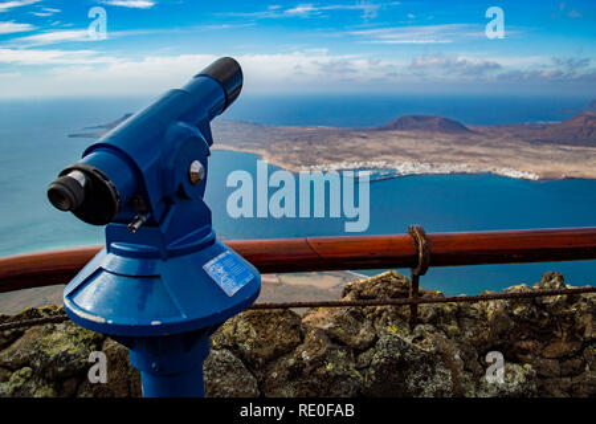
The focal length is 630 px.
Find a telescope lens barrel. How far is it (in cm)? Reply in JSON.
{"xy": [225, 77], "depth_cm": 139.9}
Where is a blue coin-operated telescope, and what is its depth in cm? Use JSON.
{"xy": [159, 236], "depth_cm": 121.9}
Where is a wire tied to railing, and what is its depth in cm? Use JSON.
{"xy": [417, 269], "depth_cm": 177.6}
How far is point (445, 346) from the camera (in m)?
1.908
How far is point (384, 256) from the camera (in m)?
1.750
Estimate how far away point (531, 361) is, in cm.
198.4
